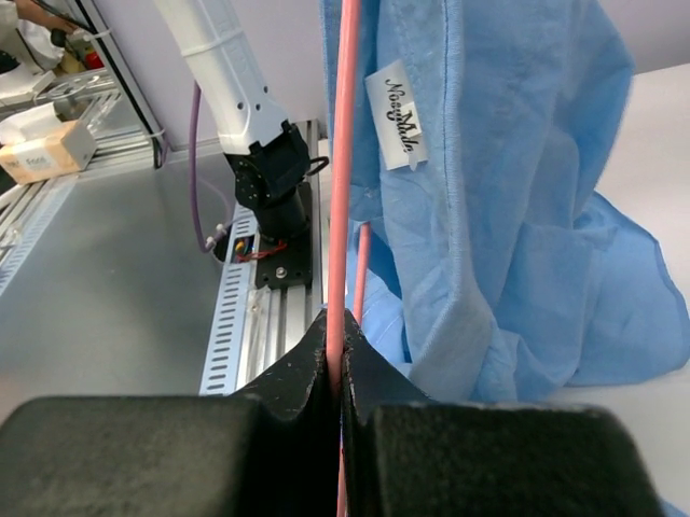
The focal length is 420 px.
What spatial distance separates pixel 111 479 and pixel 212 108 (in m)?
0.446

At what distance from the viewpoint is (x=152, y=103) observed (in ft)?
2.423

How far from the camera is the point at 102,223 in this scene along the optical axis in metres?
0.677

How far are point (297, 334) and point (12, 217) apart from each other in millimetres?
637

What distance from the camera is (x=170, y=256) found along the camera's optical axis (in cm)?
58.6

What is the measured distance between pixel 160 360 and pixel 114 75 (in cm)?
50.5

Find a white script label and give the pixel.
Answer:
[397,119]

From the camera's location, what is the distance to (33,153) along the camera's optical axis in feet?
2.560

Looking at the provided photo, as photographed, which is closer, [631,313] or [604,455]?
[604,455]

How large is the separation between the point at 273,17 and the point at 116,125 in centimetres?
49.3

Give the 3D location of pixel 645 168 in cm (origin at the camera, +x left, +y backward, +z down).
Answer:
(-38.3, -53.1, -11.9)

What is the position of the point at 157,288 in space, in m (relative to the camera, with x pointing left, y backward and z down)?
(0.242, -0.545, 0.034)

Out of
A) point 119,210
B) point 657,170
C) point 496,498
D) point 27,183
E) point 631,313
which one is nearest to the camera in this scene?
point 496,498

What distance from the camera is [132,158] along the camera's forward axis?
0.815m

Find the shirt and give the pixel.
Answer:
[518,214]

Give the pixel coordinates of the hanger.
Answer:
[345,162]

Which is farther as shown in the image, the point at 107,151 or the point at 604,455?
the point at 107,151

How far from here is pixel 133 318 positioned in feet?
1.695

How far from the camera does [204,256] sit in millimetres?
573

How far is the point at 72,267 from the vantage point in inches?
24.03
